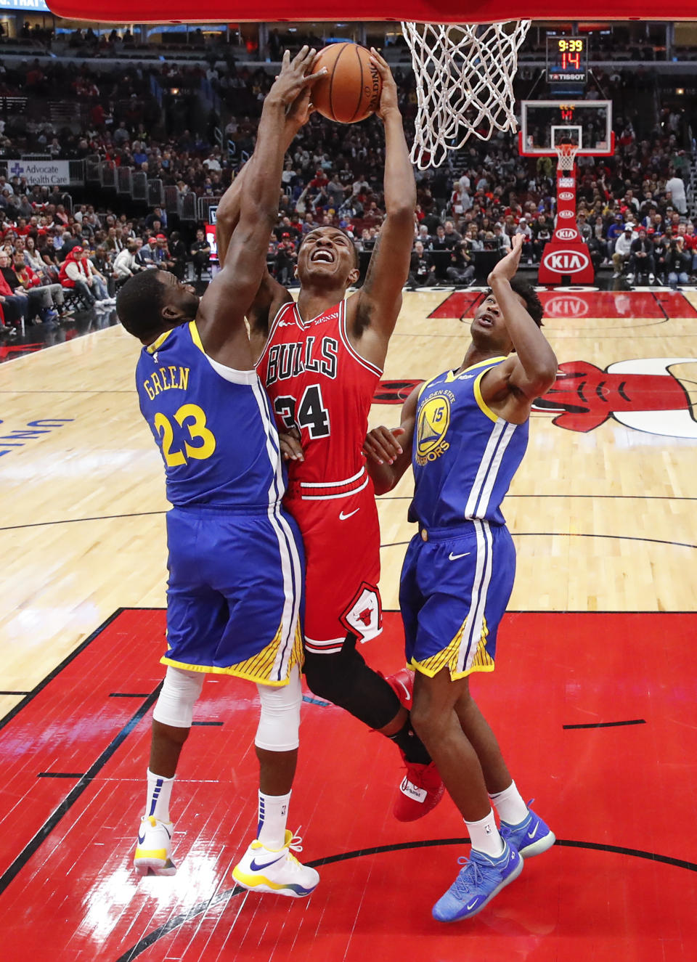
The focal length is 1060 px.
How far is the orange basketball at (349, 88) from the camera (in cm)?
341.6
